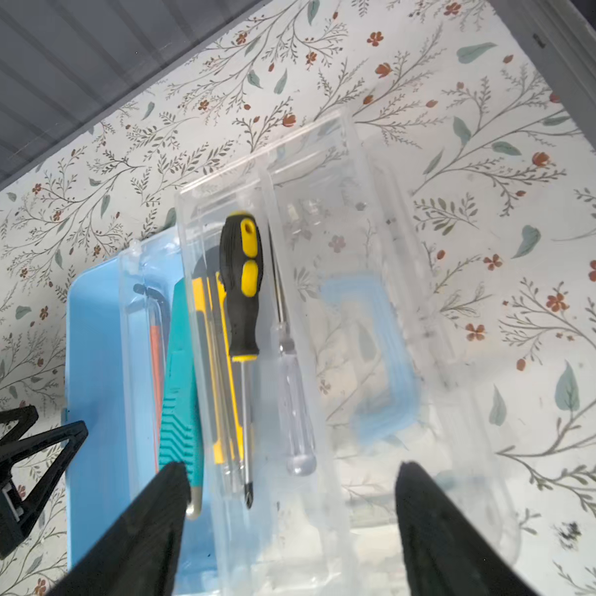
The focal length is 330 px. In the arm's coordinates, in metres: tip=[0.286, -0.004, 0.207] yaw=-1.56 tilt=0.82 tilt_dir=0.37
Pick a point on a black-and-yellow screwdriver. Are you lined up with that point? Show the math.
Black-and-yellow screwdriver: pixel (244, 289)
Where the gripper would land if it went straight down: (374, 426)
Error right in the picture ≈ -0.072 m
Error up in the picture ≈ 0.090 m
Picture right, in the arm's axes = (cos(yaw), sin(yaw)) = (cos(-1.56), sin(-1.56)) = (0.011, -1.000)
Picture up, in the arm's axes = (-sin(yaw), cos(yaw)) = (1.000, 0.011)
Move = error right × picture right + error up × picture up = -0.072 × (0.011, -1.000) + 0.090 × (1.000, 0.011) = (0.089, 0.073) m
Target = tip + move = (0.286, -0.004) + (0.089, 0.073) = (0.375, 0.069) m
Distance to move = √(0.089² + 0.073²) = 0.115 m
Lined up (within 0.02 m)? 0.115 ≥ 0.02, so no
